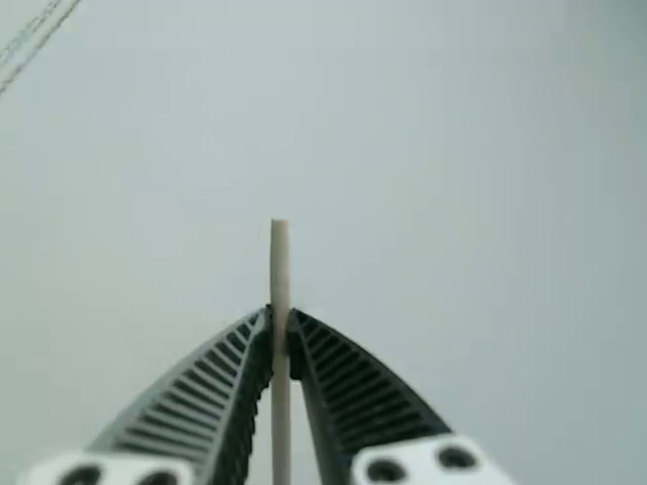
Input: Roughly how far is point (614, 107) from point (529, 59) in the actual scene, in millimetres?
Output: 121 mm
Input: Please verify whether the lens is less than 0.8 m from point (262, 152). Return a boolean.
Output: true
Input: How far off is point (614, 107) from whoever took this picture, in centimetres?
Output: 57.0 cm
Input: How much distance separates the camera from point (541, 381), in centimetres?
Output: 45.5 cm
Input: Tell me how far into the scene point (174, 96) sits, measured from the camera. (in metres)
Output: 0.486 m
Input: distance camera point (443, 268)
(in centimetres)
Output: 47.4 cm
